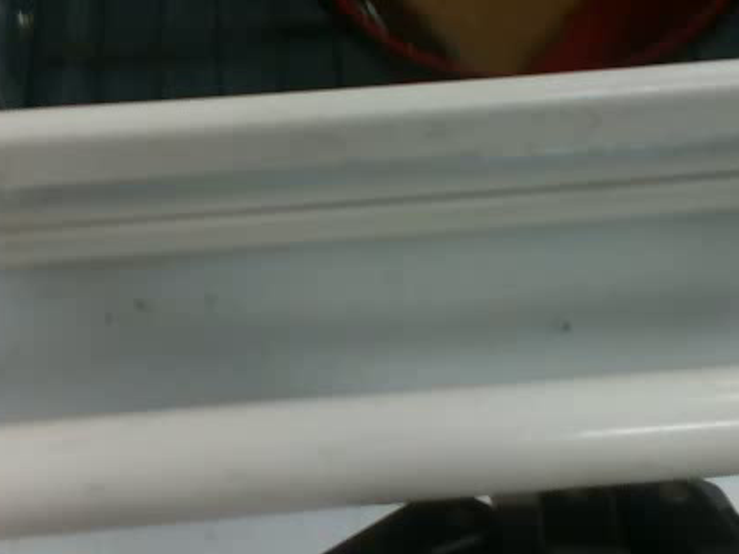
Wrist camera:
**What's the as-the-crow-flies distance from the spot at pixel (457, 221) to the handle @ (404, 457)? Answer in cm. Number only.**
31.9

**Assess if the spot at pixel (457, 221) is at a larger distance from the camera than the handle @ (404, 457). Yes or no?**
Yes

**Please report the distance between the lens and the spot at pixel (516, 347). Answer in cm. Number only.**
41.3

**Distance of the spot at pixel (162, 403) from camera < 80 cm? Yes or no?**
Yes

